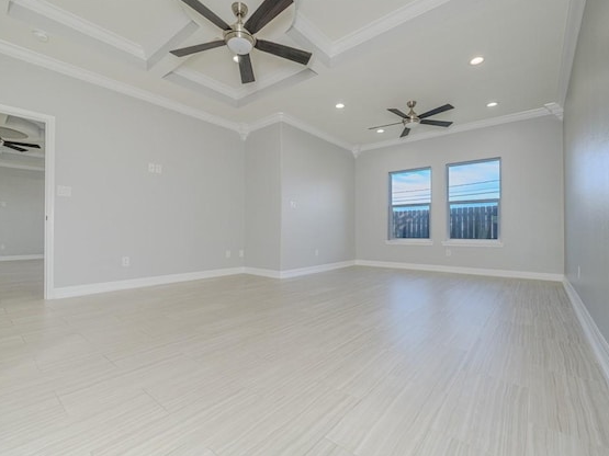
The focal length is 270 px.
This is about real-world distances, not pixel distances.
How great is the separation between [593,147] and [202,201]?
4.89 m

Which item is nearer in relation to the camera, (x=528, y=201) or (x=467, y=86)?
(x=467, y=86)

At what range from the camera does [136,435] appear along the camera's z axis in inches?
42.9

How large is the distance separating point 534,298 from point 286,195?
151 inches

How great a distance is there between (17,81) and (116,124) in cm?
98

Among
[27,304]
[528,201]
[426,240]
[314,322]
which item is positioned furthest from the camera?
[426,240]

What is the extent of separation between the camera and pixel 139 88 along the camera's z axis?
3921mm

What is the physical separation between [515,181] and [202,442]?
5800mm

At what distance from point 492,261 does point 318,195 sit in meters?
3.50

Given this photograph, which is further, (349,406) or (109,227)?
(109,227)

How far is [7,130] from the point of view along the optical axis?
5.56 m

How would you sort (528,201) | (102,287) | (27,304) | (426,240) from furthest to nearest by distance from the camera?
(426,240)
(528,201)
(102,287)
(27,304)

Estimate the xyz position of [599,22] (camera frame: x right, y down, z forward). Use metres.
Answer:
(2.01, -1.40, 1.79)

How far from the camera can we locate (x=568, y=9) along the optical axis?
2.35 m

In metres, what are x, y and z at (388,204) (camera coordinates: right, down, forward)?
(2.00, -0.56, 6.31)

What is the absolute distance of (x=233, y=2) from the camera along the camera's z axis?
2562mm

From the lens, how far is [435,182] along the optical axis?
18.3 ft

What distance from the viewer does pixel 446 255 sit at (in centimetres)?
545

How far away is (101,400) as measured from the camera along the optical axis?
1.33m

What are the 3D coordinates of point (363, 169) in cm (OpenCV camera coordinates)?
(147, -145, 661)

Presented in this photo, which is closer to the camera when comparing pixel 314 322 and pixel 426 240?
pixel 314 322

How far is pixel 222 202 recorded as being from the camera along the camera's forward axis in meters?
5.10

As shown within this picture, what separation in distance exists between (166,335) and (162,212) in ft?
8.77
